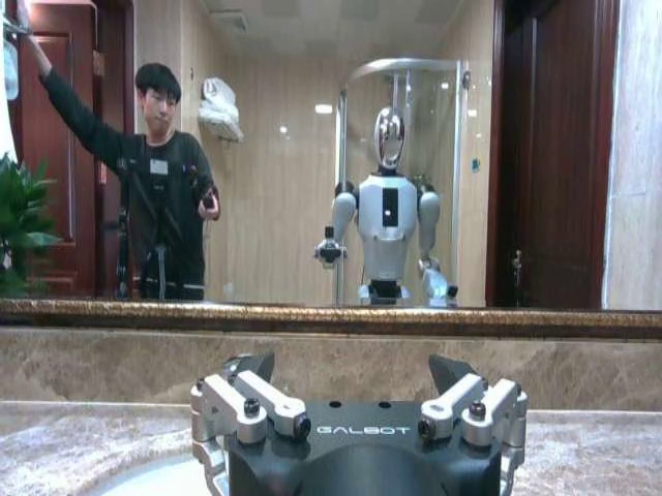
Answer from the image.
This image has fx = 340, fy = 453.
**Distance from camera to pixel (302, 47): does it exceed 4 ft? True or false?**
true

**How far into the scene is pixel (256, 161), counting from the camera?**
About 9.8 ft from the camera.

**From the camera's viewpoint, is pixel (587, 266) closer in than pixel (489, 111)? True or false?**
true

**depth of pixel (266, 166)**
Roughly 9.9 ft.

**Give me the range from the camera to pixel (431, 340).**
Roughly 2.6 ft.

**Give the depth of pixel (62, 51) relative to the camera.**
I'd say 5.7 ft.

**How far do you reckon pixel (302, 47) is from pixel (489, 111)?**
Straight line: 5.1 ft.

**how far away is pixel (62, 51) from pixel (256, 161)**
It comes to 4.8 ft.

